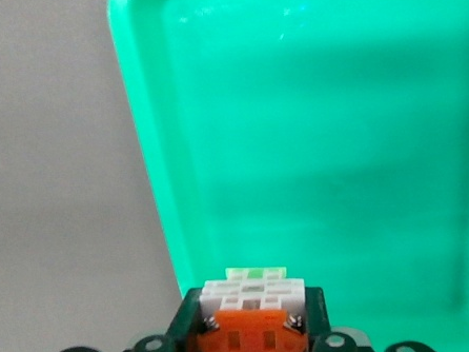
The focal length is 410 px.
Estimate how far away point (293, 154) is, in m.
0.307
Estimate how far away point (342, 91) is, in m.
0.287
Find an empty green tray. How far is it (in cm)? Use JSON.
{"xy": [343, 128], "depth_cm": 29.7}
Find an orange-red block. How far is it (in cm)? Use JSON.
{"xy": [252, 330], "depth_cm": 12.5}
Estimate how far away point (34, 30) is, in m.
0.282
